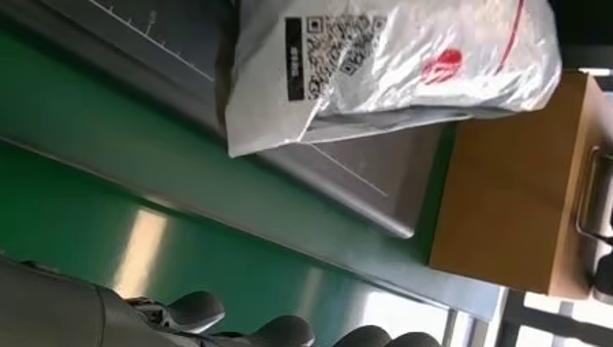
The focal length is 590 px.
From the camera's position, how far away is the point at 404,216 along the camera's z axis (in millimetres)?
418

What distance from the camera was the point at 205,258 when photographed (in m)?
0.33

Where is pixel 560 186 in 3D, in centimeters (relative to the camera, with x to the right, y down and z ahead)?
(20.5, 1.1, 48.1)

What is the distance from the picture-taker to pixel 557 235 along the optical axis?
475 mm

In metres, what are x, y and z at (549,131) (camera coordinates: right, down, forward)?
(0.200, -0.034, 0.491)

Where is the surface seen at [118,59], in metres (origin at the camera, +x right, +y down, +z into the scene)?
(-0.072, -0.043, 0.222)

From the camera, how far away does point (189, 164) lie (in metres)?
0.29

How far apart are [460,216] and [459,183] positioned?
0.095 feet

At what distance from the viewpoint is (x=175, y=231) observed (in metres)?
0.31

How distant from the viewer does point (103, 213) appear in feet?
0.89

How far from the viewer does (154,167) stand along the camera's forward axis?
27.4 centimetres

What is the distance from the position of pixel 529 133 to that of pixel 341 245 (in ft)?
0.66

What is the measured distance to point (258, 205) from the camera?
336 millimetres

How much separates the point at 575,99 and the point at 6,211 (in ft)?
1.41

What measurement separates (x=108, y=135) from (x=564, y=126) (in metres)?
0.38

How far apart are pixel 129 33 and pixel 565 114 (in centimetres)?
38.6

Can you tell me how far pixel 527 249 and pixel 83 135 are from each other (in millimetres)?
373

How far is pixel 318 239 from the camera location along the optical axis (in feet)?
1.27
